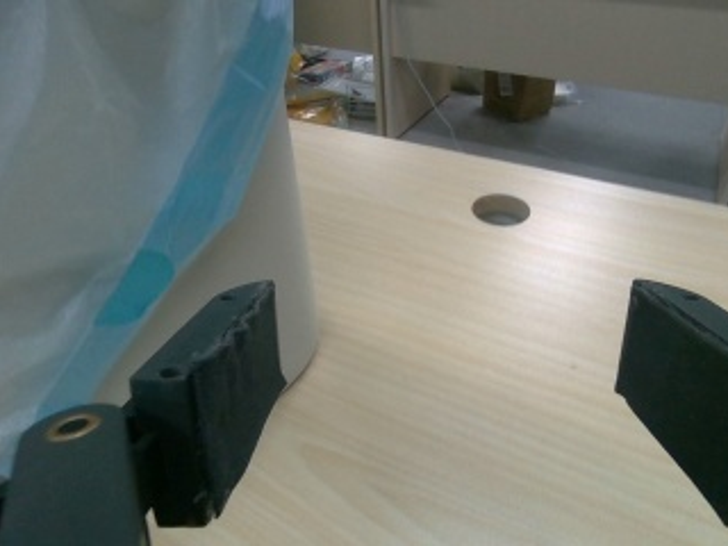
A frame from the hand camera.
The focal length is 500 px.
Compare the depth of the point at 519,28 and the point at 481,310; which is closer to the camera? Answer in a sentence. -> The closer one is the point at 481,310.
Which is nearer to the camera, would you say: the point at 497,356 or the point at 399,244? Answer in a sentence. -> It's the point at 497,356.
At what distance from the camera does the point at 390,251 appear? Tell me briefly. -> Roughly 380 mm.
